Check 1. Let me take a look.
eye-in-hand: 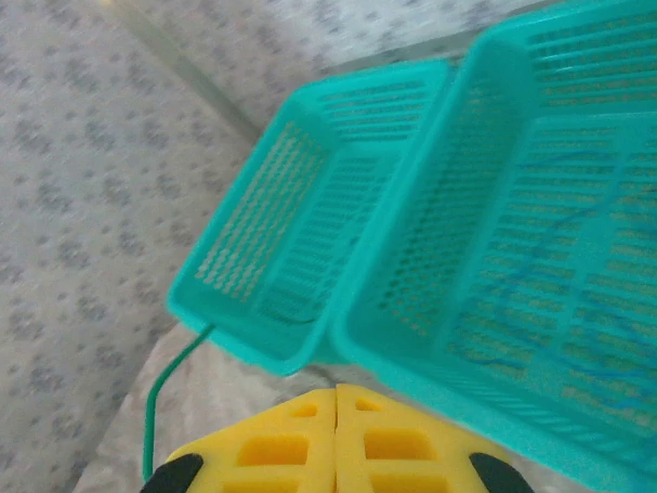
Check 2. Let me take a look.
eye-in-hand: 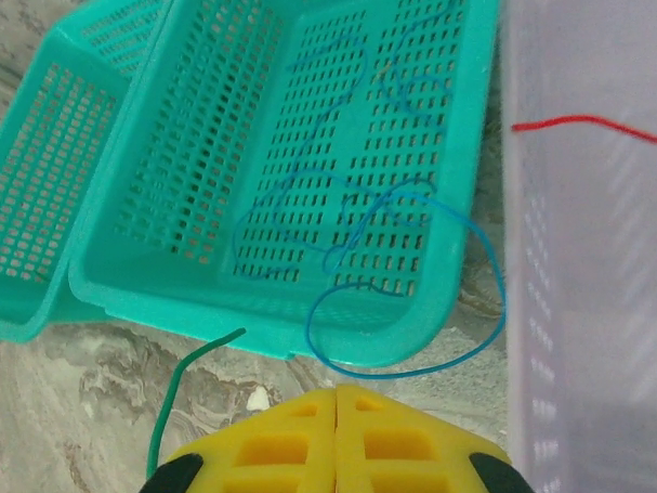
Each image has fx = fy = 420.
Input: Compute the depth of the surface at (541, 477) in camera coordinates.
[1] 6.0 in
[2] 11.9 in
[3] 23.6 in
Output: [1]
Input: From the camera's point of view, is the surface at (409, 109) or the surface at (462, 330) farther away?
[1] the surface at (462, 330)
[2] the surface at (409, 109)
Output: [2]
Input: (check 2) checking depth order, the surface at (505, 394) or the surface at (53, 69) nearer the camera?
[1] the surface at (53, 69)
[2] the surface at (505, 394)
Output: [2]
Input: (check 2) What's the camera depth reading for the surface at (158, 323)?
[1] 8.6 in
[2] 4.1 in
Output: [1]
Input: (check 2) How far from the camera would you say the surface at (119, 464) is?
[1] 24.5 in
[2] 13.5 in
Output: [2]
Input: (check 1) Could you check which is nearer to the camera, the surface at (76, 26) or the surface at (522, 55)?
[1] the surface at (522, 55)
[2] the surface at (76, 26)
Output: [1]
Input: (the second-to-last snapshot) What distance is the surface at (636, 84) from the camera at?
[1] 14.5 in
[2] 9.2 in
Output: [1]
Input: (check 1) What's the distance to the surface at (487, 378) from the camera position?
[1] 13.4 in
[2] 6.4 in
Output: [1]
